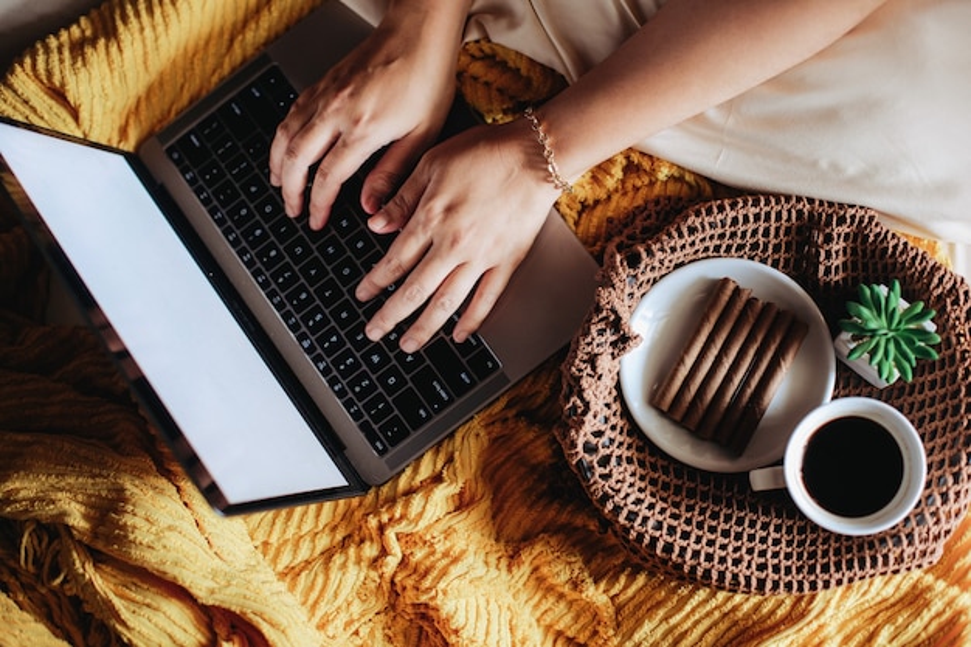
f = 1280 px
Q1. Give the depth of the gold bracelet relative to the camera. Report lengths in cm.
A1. roughly 90.3 centimetres

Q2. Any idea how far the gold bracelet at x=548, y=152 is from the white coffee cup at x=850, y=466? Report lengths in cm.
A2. roughly 29.8 centimetres

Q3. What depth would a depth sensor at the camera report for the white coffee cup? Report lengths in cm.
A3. roughly 86.1 centimetres

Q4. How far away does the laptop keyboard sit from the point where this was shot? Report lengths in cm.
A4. roughly 93.3 centimetres

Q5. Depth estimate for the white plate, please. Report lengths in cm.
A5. roughly 91.4 centimetres

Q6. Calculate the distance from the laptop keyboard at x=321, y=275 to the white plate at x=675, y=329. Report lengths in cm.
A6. roughly 25.8 centimetres

